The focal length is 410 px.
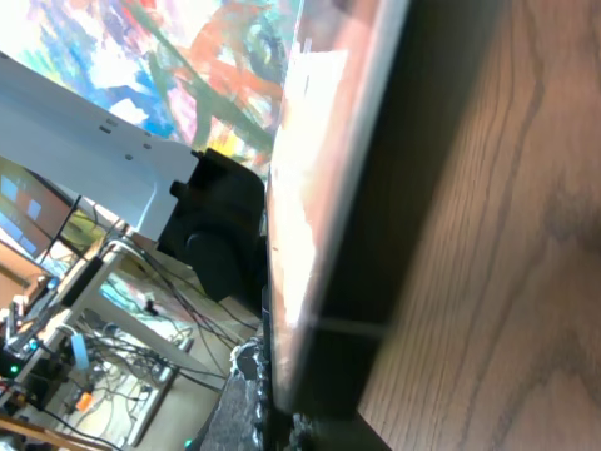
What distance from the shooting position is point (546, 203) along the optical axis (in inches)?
11.23

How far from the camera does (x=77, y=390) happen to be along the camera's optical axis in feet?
10.286

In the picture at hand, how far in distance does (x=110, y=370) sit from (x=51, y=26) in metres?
2.752

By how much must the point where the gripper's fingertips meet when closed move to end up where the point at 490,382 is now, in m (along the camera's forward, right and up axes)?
(0.138, 0.112, -0.052)

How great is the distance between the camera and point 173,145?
298mm

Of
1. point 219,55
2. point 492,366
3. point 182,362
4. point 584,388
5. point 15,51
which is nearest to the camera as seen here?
point 584,388

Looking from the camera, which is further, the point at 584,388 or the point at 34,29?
the point at 34,29

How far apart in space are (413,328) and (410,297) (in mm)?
30

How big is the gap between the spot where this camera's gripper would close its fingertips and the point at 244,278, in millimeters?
221

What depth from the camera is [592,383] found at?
0.200 m

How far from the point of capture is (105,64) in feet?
3.520

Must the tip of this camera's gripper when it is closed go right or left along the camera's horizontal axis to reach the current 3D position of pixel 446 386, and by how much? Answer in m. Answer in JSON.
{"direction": "right", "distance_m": 0.094}

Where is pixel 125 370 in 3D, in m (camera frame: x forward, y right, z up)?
(2.629, -1.170, -0.969)

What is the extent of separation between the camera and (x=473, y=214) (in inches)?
12.87

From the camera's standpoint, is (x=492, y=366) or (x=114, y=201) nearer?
(x=492, y=366)

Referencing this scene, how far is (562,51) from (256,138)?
77.8 centimetres

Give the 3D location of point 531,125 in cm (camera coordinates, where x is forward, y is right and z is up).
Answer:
(34.7, 18.9, 8.2)

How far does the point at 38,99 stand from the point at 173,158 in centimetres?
9.3

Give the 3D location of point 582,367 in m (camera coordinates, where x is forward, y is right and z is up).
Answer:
(0.207, 0.136, -0.069)

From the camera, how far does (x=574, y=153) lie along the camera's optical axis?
297 mm

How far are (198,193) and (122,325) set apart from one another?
4.636 ft

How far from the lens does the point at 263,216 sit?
0.322 meters

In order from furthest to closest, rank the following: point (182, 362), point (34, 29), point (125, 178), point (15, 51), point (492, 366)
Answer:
point (182, 362)
point (15, 51)
point (34, 29)
point (125, 178)
point (492, 366)

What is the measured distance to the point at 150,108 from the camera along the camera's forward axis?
44.88 inches

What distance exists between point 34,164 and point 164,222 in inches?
3.66

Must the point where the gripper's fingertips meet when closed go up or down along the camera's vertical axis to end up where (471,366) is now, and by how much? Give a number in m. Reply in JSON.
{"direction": "down", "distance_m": 0.049}

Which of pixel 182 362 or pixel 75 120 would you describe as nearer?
pixel 75 120
